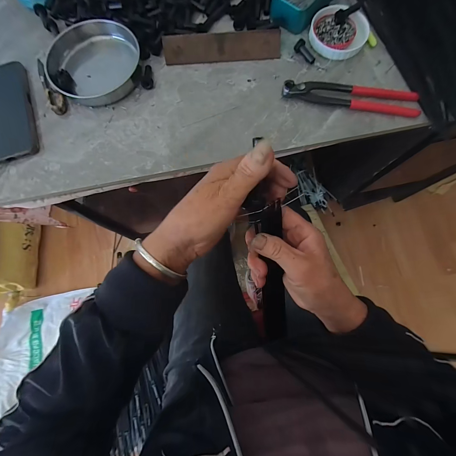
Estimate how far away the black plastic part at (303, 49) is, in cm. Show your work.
Edge pixels: (298, 40), (312, 64)
Physical size across the view ≈ 4.4 cm
Apparent size = √((312 - 298)² + (64 - 40)²) = 28 px
Focal length ≈ 240 px
Depth = focal length · physical size / apparent size = 240 · 4.4 / 28 = 37.7 cm
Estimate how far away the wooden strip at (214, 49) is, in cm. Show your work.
Edge pixels: (163, 50), (281, 43)
Physical size across the view ≈ 18.4 cm
Apparent size = √((281 - 163)² + (50 - 43)²) = 118 px
Depth = focal length · physical size / apparent size = 240 · 18.4 / 118 = 37.4 cm
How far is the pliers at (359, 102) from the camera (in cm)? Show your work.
Edge pixels: (282, 89), (419, 109)
Physical size across the view ≈ 20.6 cm
Apparent size = √((419 - 282)² + (109 - 89)²) = 138 px
Depth = focal length · physical size / apparent size = 240 · 20.6 / 138 = 35.8 cm
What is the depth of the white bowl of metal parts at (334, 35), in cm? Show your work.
Edge pixels: (308, 32), (370, 32)
Physical size across the view ≈ 9.8 cm
Apparent size = 370 - 308 = 62 px
Depth = focal length · physical size / apparent size = 240 · 9.8 / 62 = 37.9 cm
